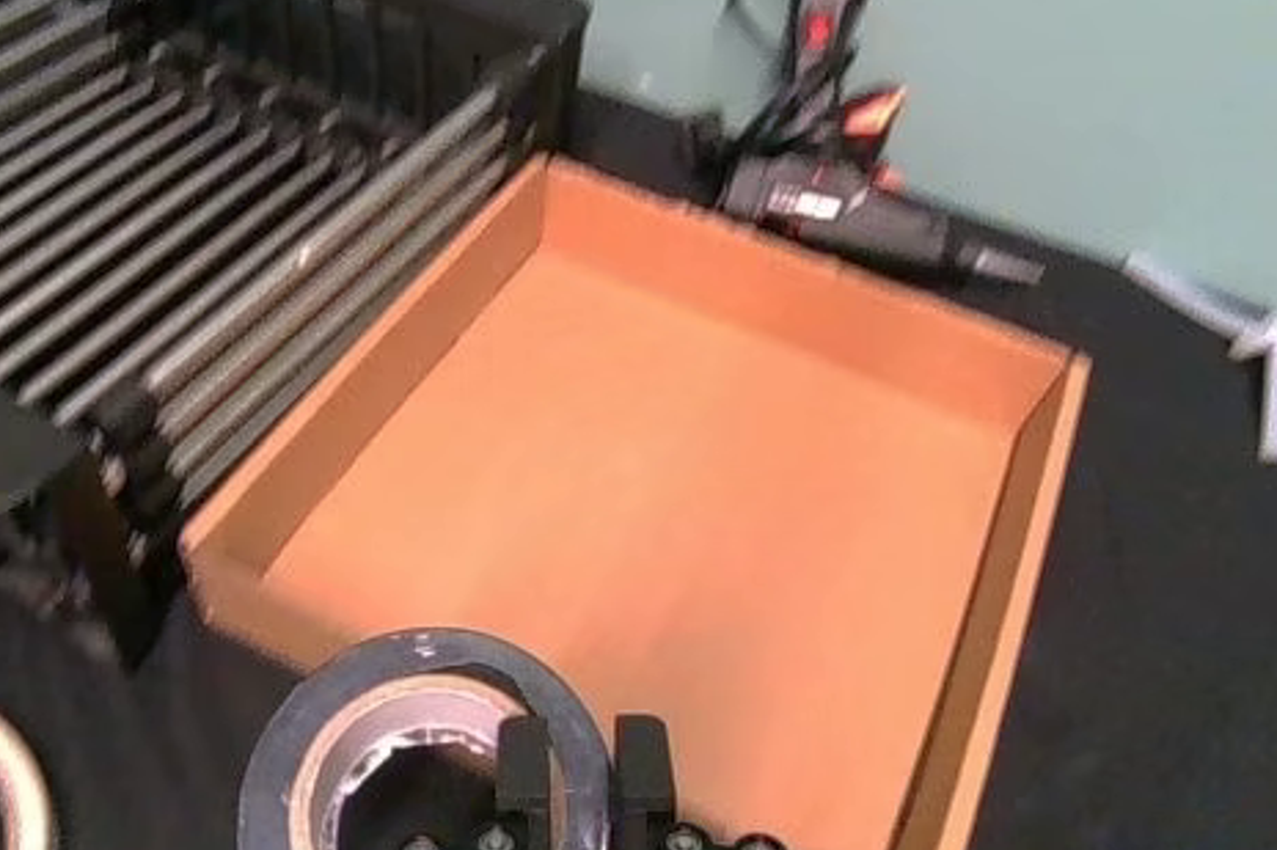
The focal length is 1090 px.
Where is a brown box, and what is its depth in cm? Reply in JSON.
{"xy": [730, 471], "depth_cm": 35.5}
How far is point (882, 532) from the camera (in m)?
0.34
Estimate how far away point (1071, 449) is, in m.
0.37
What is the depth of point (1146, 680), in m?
0.31
